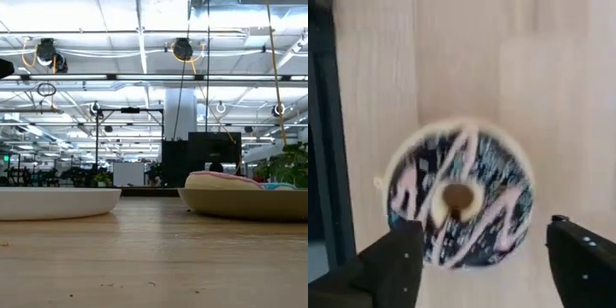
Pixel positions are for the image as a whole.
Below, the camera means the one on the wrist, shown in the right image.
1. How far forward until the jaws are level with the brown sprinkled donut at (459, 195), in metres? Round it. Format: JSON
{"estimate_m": 0.04}
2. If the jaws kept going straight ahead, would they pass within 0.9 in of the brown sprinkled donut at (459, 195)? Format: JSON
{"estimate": true}
